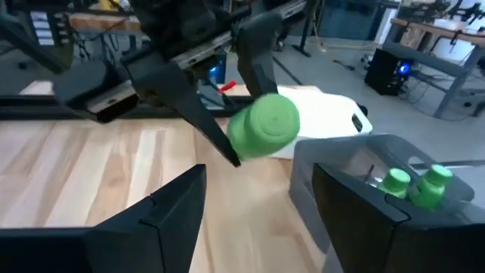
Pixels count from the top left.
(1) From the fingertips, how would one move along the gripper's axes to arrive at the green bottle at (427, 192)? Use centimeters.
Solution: Estimate: 21.5 centimeters right, 11.5 centimeters down and 15.9 centimeters forward.
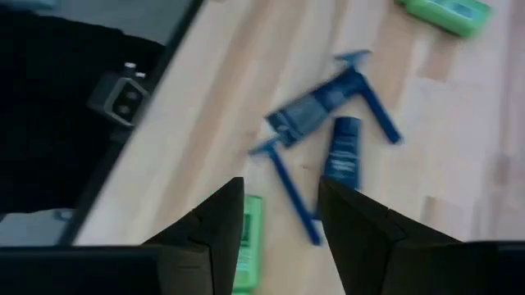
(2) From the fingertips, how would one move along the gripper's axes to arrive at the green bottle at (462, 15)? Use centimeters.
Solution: Estimate: 20.5 centimeters right, 8.7 centimeters up and 22.1 centimeters forward.
